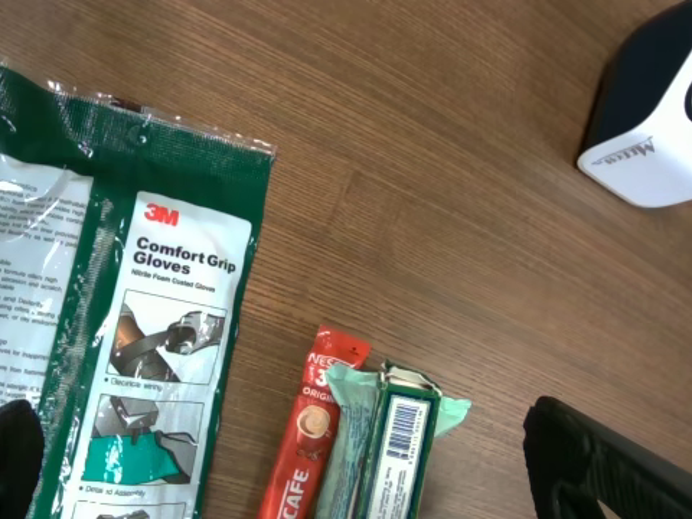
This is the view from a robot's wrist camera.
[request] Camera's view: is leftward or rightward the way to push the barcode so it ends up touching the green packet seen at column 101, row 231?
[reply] leftward
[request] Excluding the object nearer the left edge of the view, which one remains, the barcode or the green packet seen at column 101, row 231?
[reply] the barcode
